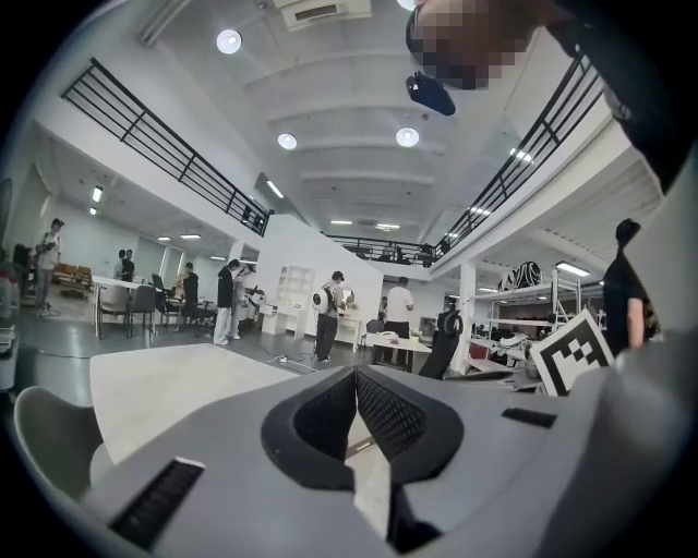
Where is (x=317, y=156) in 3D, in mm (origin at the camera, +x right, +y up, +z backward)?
(-1165, 4313, -4791)

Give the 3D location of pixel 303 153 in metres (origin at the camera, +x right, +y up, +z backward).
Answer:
(-1.650, 4.418, -4.679)

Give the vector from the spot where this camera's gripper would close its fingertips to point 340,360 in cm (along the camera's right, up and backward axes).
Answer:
(-21.0, -141.7, -275.3)

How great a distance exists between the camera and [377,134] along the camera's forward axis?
3748 mm

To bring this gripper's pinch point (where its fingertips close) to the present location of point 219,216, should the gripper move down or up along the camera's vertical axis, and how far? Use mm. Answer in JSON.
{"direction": "up", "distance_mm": 1566}

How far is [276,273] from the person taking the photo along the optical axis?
4.298 meters

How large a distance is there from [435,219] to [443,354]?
6.279 metres

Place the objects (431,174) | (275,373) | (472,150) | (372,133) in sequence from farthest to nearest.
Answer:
(431,174) > (372,133) > (472,150) > (275,373)

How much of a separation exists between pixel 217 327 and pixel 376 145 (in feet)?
19.951

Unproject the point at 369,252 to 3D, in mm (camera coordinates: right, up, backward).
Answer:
(640, 1061, -5927)

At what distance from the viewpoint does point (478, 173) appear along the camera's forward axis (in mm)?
3881

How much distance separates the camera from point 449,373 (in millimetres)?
2607

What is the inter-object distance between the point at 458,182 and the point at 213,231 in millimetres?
6998

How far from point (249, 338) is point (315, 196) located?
6.377 meters

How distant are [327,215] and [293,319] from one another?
6015 mm

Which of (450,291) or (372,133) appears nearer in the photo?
(372,133)

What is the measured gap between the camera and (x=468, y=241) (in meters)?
2.727

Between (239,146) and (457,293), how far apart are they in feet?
27.831

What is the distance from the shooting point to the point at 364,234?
29.156ft

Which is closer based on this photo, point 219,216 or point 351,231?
point 219,216

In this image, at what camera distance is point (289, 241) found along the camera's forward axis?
174.27 inches

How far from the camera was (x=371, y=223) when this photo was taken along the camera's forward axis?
8.317 meters

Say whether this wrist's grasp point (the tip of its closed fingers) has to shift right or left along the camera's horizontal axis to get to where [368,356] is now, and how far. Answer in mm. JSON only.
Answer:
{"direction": "right", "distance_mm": 335}

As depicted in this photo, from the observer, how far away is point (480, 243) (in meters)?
2.429

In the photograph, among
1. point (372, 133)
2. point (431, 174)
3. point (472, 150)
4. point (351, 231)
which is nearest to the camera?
point (472, 150)

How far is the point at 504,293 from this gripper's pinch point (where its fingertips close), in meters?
2.848

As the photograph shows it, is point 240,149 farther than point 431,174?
No
